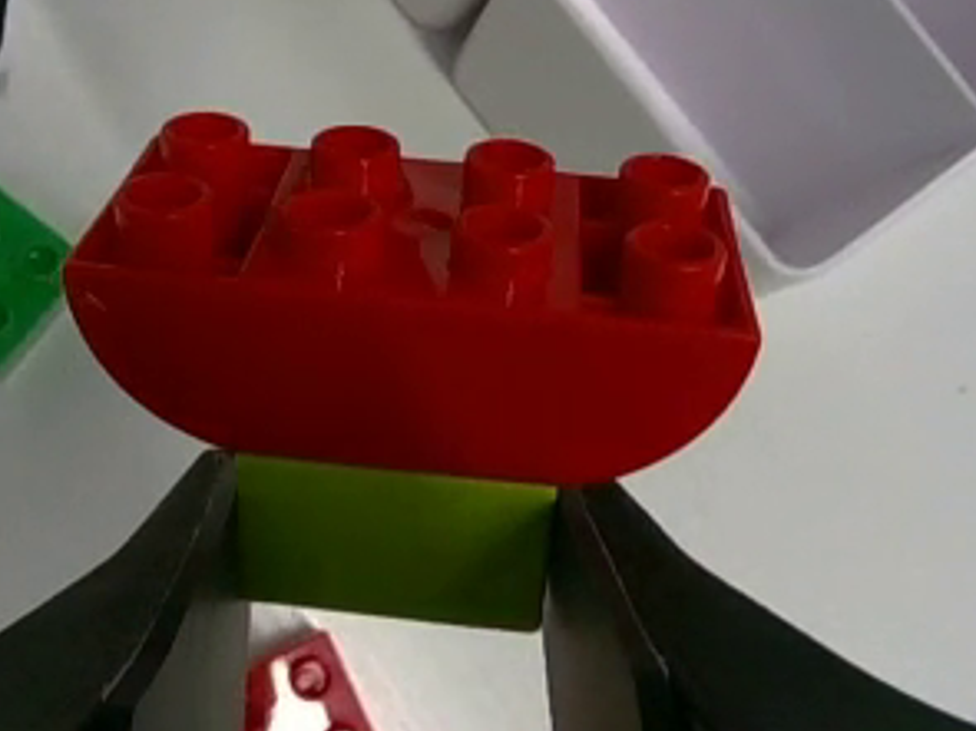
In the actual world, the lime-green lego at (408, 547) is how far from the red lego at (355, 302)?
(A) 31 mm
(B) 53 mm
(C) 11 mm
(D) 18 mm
(A)
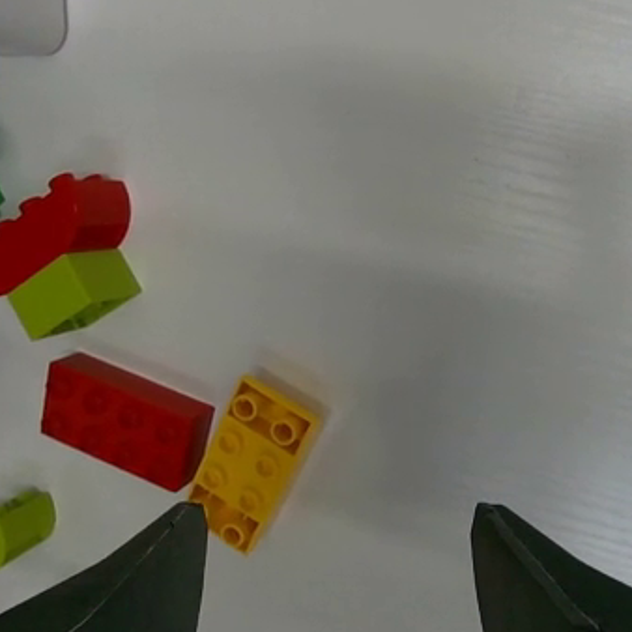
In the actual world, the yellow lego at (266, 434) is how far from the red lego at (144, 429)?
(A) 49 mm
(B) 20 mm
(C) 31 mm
(A)
